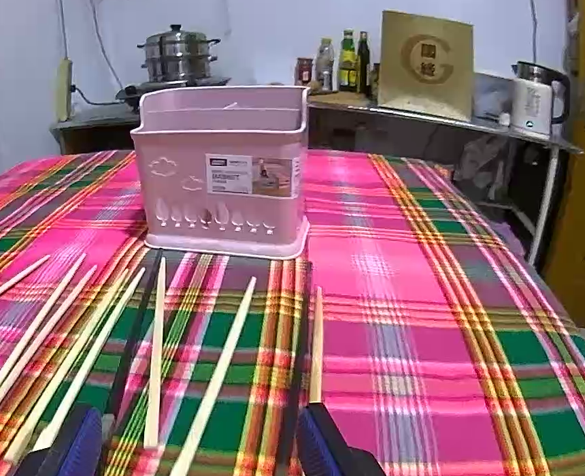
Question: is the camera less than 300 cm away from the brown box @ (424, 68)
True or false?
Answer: True.

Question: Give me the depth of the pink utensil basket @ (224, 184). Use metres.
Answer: About 0.34 m.

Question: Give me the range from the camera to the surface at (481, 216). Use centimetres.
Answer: About 49 cm.

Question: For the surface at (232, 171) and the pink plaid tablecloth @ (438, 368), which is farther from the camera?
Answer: The surface at (232, 171).

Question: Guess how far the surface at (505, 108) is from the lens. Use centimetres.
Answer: About 136 cm.

